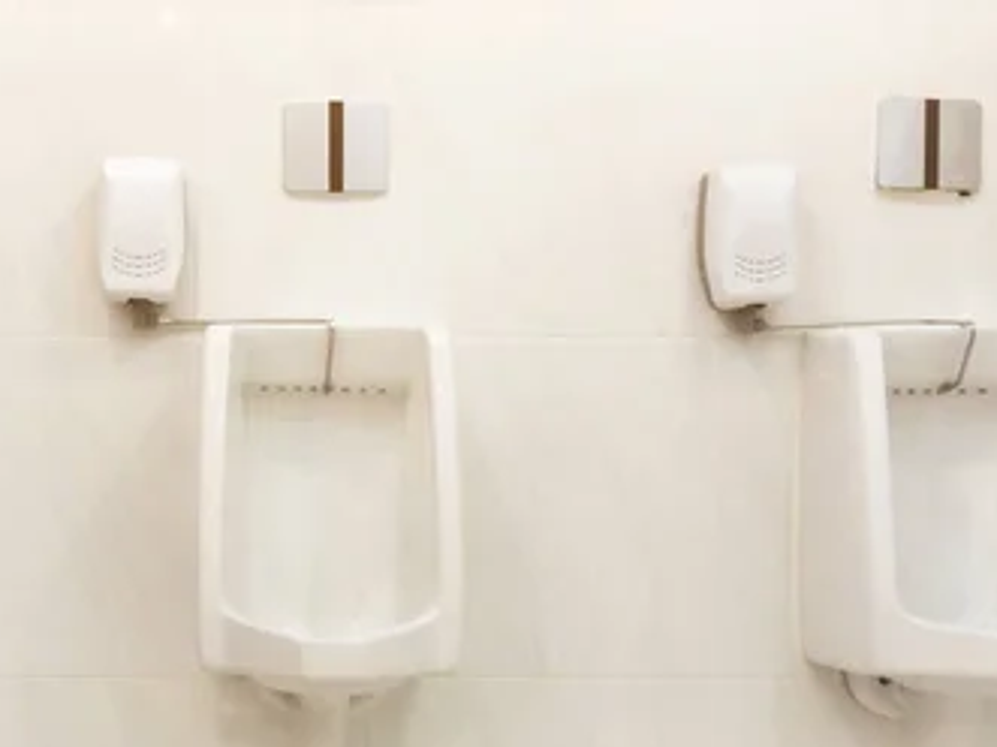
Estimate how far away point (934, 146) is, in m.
1.534
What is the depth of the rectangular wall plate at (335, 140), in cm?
152.0
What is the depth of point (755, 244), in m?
1.471
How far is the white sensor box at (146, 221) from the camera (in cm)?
145.1
